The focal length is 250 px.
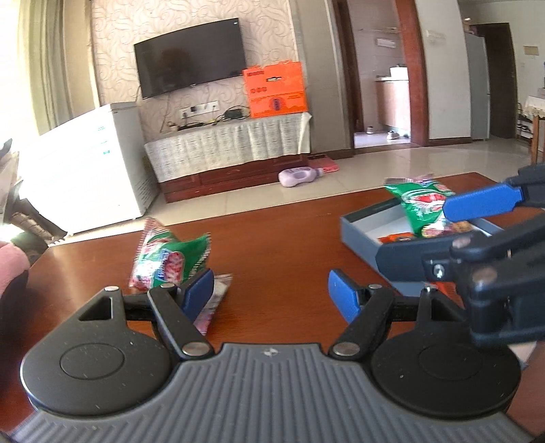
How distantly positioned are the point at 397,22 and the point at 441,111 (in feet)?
6.073

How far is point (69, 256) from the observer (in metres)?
0.445

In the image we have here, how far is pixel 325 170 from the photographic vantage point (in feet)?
6.488

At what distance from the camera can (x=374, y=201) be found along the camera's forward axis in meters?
0.465

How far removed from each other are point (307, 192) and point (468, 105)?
2528 mm

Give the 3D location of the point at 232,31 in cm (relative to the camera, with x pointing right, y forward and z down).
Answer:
(-33.8, 171.0, -150.1)

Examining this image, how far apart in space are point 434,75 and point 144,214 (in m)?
3.159

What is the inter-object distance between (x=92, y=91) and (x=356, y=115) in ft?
11.016

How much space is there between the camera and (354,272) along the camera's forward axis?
305 millimetres

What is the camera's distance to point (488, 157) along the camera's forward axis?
191.8 centimetres

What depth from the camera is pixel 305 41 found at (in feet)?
6.035

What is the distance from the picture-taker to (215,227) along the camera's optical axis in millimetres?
470

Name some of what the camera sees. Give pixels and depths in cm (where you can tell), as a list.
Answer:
- grey tray (361,228)
- loose green snack bag (170,260): 26.5 cm

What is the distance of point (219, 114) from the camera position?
6.807 ft

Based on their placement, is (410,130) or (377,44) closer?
(410,130)

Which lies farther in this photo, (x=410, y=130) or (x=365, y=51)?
(x=365, y=51)

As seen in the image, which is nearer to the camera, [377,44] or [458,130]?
[458,130]

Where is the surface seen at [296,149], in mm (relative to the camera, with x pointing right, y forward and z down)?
(175, 1858, -471)
